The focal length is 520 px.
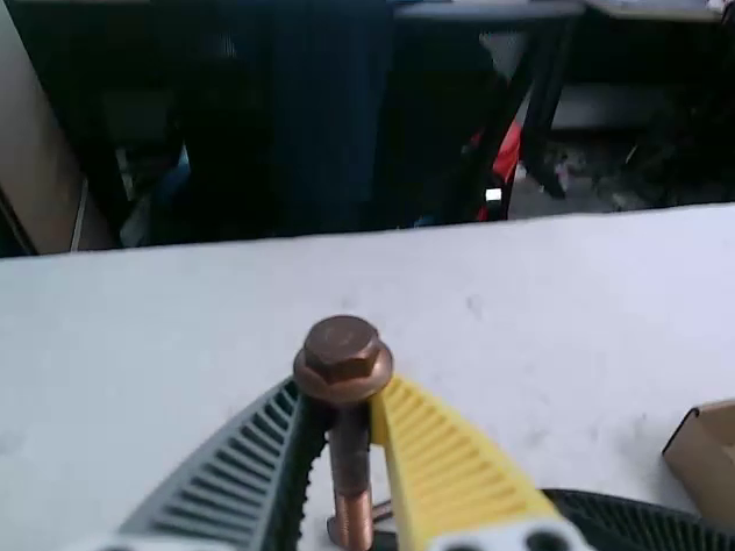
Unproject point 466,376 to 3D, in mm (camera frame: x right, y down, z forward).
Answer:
(81, 82, 425)

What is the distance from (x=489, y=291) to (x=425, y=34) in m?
0.381

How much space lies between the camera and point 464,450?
0.096m

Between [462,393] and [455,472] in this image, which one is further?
[462,393]

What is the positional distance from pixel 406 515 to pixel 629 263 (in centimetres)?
53.6

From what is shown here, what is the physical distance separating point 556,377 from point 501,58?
52.7 centimetres

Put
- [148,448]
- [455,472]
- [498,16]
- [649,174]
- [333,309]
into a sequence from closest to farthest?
[455,472], [148,448], [333,309], [498,16], [649,174]

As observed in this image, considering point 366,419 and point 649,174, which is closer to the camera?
point 366,419

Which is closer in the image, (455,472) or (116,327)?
(455,472)

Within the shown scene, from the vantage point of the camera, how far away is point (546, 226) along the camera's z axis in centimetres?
59.8

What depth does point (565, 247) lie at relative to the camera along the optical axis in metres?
0.569

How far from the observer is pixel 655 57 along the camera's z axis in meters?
2.220

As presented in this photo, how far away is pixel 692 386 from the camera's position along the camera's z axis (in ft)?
1.389

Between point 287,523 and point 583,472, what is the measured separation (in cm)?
32.8

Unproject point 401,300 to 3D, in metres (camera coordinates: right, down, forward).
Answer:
(0.032, 0.024, 0.495)

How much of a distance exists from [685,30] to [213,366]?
2467 millimetres

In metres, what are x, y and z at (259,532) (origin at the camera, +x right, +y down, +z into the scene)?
(-0.017, 0.040, 0.081)

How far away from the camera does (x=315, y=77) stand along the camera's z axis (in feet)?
2.088

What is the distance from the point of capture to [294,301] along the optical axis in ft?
1.614

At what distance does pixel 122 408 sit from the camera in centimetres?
39.5

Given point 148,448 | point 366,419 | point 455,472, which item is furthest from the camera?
point 148,448

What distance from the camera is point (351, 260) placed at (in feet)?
1.776

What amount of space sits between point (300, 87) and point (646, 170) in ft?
6.737
